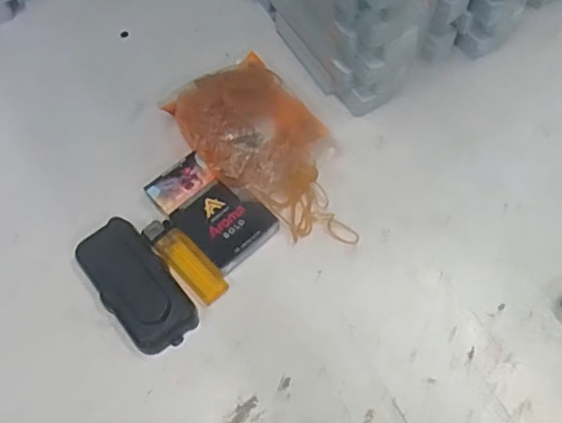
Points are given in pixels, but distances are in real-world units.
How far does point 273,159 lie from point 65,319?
0.200 m

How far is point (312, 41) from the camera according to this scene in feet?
1.561

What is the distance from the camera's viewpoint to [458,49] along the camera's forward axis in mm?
509

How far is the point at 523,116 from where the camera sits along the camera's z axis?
0.490 meters

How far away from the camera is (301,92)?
1.596 feet

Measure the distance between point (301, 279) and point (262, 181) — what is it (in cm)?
8.3

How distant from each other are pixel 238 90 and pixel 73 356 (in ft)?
0.805

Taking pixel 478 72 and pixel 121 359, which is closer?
pixel 121 359

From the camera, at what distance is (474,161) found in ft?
1.550

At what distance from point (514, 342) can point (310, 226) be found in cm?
17.3

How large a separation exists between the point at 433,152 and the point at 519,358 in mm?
180

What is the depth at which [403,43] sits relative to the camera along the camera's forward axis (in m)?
0.437

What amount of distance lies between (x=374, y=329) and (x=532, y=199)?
0.174 metres

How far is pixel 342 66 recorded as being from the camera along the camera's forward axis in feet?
1.487

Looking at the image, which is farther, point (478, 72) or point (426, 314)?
point (478, 72)

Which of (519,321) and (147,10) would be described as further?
(147,10)

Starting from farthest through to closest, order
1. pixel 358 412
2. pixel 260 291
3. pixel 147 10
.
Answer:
pixel 147 10 → pixel 260 291 → pixel 358 412

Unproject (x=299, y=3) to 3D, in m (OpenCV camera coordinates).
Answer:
(0.016, -0.174, 0.463)

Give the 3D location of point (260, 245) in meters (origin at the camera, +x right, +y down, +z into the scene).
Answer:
(-0.016, 0.026, 0.432)

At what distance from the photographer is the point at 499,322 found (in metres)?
0.409

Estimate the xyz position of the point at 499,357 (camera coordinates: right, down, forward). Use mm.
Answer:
(157, 105, 396)

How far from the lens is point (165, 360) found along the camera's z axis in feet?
1.315

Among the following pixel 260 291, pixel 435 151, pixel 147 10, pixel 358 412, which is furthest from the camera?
pixel 147 10
